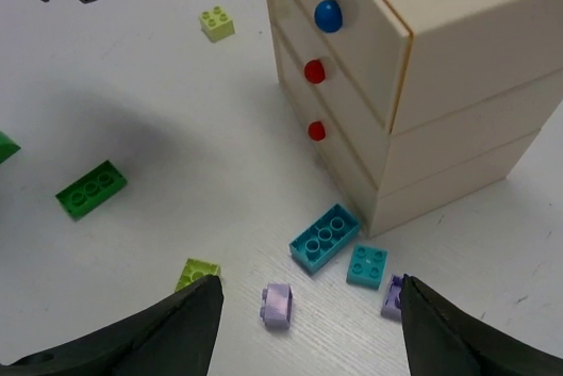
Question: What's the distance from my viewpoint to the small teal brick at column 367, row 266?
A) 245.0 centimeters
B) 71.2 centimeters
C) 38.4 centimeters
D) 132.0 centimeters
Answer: C

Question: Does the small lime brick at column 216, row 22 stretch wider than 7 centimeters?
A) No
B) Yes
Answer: A

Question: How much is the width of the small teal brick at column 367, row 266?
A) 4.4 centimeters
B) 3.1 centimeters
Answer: B

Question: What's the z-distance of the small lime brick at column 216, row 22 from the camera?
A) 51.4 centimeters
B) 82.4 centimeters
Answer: A

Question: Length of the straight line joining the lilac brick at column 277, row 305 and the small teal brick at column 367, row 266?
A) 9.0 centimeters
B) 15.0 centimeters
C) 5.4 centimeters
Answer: A

